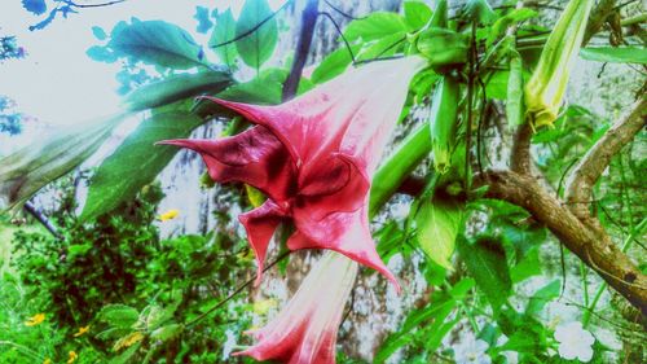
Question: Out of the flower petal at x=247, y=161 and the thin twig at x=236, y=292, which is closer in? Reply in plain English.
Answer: Comparing the flower petal at x=247, y=161 and the thin twig at x=236, y=292, the smaller distance from the camera belongs to the flower petal.

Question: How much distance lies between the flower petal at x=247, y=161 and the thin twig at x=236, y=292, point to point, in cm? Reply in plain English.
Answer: Measured point to point, the flower petal at x=247, y=161 and the thin twig at x=236, y=292 are 35.1 centimetres apart.

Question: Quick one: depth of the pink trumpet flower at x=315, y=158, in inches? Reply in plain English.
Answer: From the lens, the pink trumpet flower at x=315, y=158 is about 20.6 inches away.

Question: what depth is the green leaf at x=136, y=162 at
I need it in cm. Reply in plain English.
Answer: The distance from the camera to the green leaf at x=136, y=162 is 67.2 centimetres.

